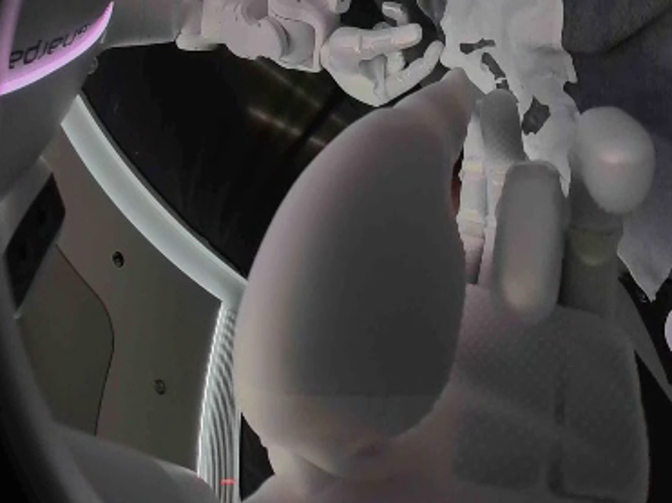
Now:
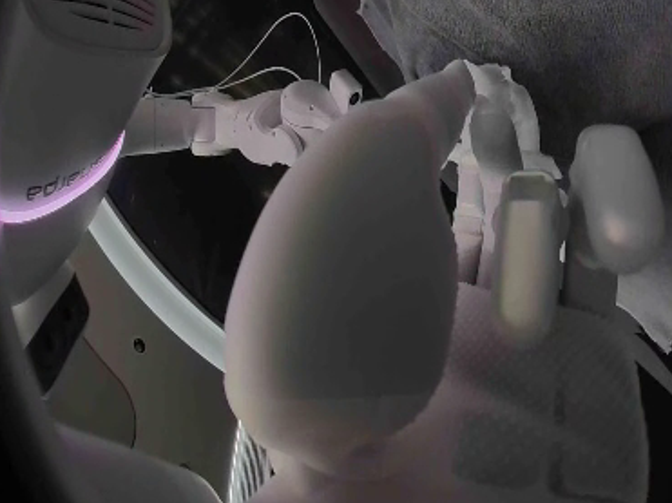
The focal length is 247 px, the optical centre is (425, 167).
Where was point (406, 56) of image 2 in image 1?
out of view
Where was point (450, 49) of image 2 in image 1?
out of view
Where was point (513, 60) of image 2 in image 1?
out of view
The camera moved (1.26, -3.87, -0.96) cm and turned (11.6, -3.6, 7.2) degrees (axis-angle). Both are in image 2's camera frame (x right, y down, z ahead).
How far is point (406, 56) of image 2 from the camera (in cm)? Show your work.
Match in image 1: out of view, so can't triangulate
Depth by eye: about 23.3 cm
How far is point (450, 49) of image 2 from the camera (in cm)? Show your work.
Match in image 1: out of view, so can't triangulate
Depth by eye: about 16.8 cm
